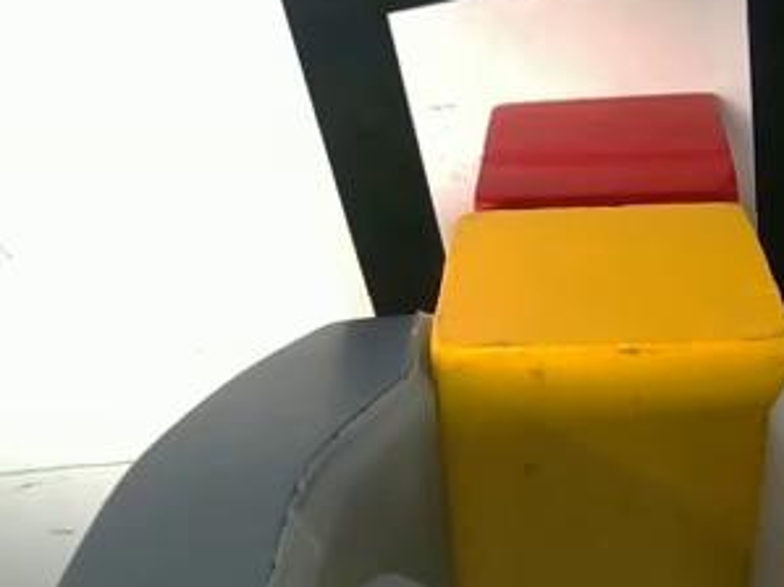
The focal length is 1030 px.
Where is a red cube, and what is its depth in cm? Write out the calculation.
Location: (604, 150)
Opposite edges: (484, 155), (730, 147)
Size in pixels = sqrt((730 - 484)^2 + (155 - 147)^2) = 246 px
Physical size: about 3.9 cm
Depth = focal length * physical size / size in pixels = 1030 * 3.9 / 246 = 16.3 cm
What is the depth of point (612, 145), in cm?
16.7
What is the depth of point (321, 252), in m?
0.212
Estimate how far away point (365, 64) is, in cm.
18.6
